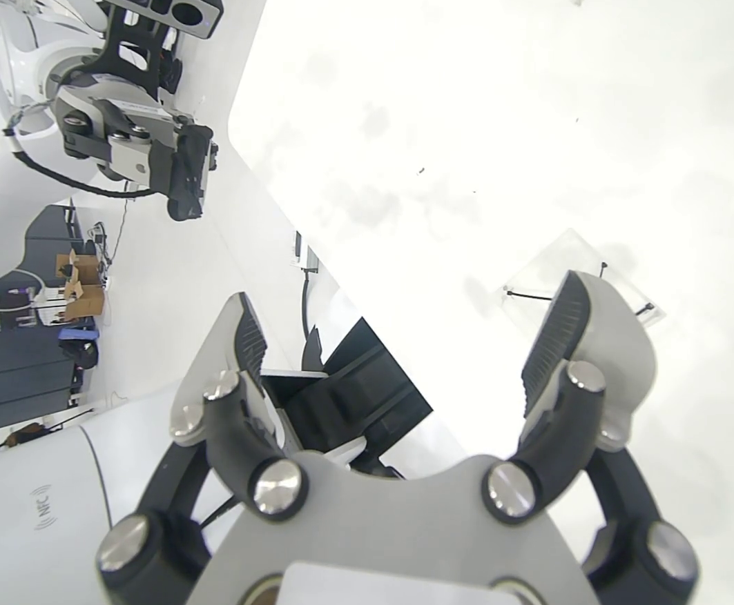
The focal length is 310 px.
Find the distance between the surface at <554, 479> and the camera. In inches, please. Estimated at 2.5 inches.
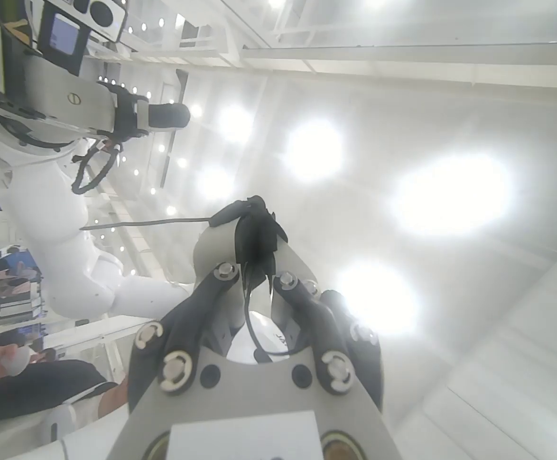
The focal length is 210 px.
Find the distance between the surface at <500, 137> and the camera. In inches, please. Estimated at 134.3 inches.
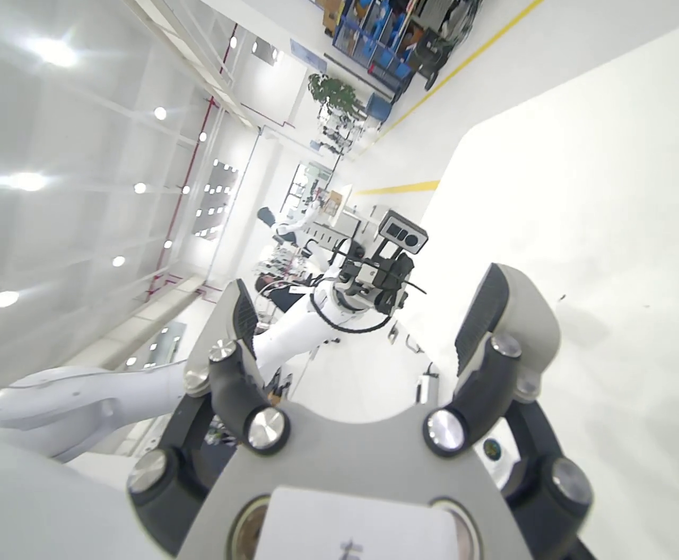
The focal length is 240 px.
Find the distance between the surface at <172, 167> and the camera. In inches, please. Estimated at 232.1 inches.
